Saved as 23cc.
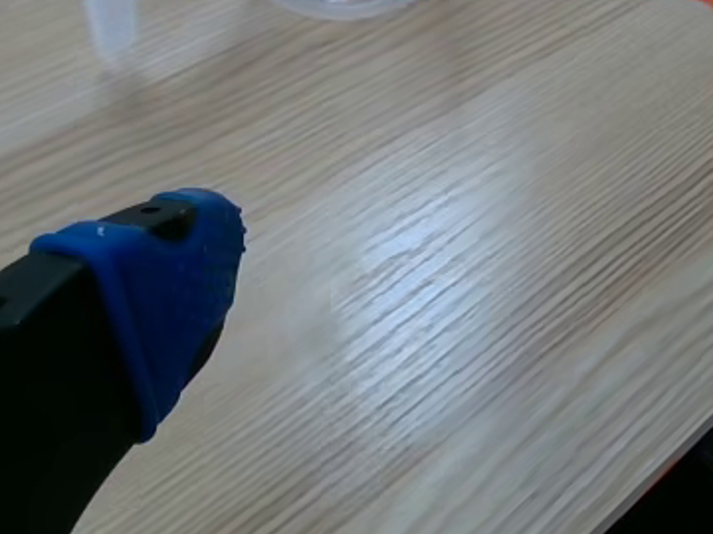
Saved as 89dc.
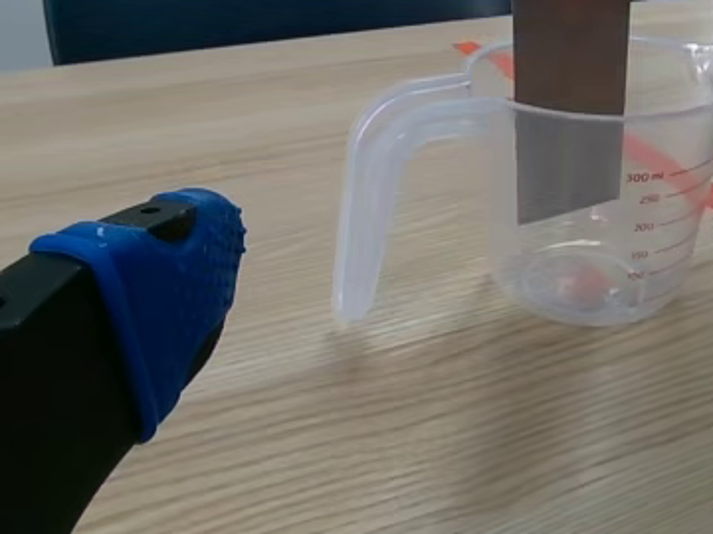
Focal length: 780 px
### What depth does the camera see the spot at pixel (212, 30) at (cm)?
I'd estimate 72.1 centimeters.

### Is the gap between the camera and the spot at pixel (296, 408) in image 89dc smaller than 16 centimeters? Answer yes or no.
no

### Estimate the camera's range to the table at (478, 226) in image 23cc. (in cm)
22.5 centimeters or so.

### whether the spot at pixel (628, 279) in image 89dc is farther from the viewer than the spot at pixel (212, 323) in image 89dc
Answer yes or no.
yes

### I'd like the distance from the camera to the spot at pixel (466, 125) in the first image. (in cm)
It's 25.2 centimeters away.

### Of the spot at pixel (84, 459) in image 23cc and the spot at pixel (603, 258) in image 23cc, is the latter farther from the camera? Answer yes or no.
yes

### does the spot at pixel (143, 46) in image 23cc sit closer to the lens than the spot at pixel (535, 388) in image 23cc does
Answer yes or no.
no

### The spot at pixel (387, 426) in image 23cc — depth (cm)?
I'd say 19.2 centimeters.

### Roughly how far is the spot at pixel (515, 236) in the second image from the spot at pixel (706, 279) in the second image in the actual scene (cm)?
Looks like 9.3 centimeters.

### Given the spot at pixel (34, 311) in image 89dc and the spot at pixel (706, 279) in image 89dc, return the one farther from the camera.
The spot at pixel (706, 279) in image 89dc is the farther one.

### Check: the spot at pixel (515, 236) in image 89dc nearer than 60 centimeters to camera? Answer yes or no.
yes

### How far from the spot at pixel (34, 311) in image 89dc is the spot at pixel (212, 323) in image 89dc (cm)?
About 3.5 centimeters, straight-line.

